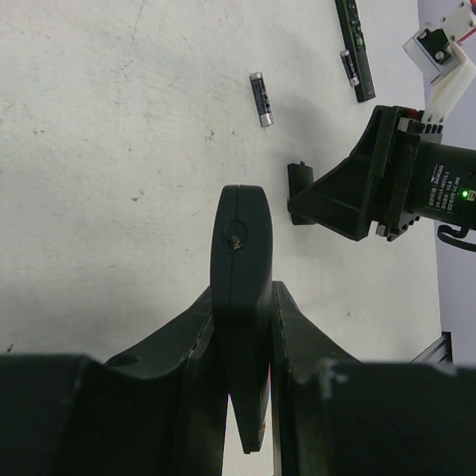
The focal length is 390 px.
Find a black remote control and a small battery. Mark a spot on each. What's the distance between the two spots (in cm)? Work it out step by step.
Black remote control: pixel (363, 91), depth ≈ 49.2 cm
Small battery: pixel (262, 103), depth ≈ 32.1 cm
Offset in the image plane ≈ 14.9 cm
Depth offset = 49.2 - 32.1 = 17.1 cm
Distance = √(offset in the image plane² + depth offset²) = √(14.9² + 17.1²) = 22.7 cm
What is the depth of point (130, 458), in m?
0.05
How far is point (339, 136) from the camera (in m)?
0.45
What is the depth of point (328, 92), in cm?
43.6
